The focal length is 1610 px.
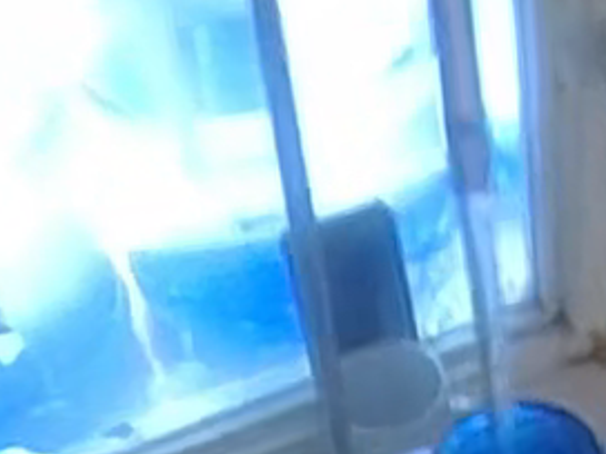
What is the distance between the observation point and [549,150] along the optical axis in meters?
1.041

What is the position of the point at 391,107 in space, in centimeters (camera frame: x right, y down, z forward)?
(6.1, -8.2, 111.2)

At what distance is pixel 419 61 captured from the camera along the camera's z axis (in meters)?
1.094

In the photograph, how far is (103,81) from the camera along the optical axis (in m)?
0.988

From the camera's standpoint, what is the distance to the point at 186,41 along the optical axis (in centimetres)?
94.7

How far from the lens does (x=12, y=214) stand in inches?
42.47

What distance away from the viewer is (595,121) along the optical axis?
0.997 m

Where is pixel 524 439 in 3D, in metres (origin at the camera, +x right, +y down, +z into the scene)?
(0.067, 0.065, 0.485)

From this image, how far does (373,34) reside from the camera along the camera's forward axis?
1101 millimetres

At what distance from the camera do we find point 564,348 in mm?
1150

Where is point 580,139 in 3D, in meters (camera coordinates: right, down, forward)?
(0.176, -0.057, 1.015)

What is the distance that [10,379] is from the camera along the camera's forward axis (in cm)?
107.6
